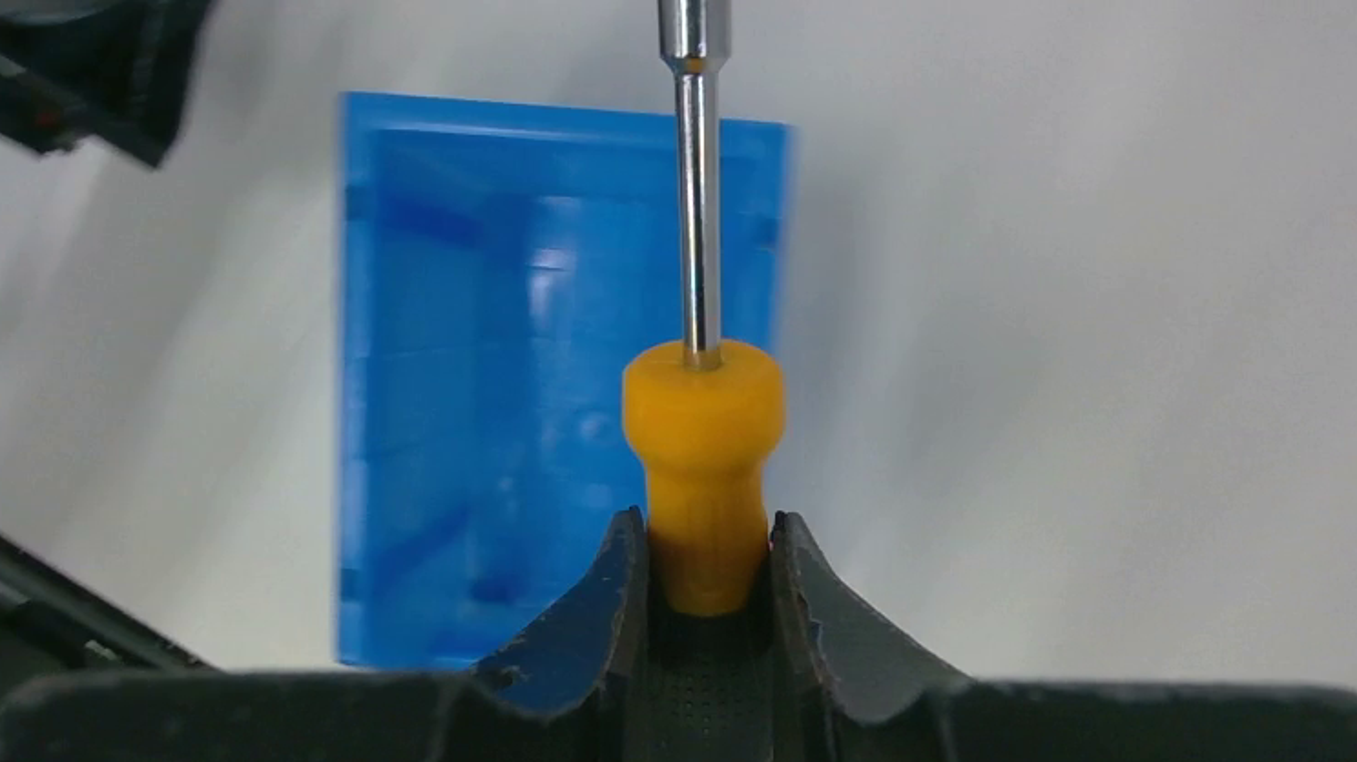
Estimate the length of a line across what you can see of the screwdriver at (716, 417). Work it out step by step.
Physical size ≈ 2.4 cm
Edges: (624, 417), (783, 417)
Size in the image = 783 - 624 = 159 px
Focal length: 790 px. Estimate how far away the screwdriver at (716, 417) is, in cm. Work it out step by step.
Distance = focal length · physical size / size in the image = 790 · 2.4 / 159 = 11.9 cm
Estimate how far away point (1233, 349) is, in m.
0.381
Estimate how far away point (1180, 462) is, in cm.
39.0
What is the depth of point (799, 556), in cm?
11.3
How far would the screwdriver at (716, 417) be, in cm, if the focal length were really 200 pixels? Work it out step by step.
Distance = focal length · physical size / size in the image = 200 · 2.4 / 159 = 3.0 cm
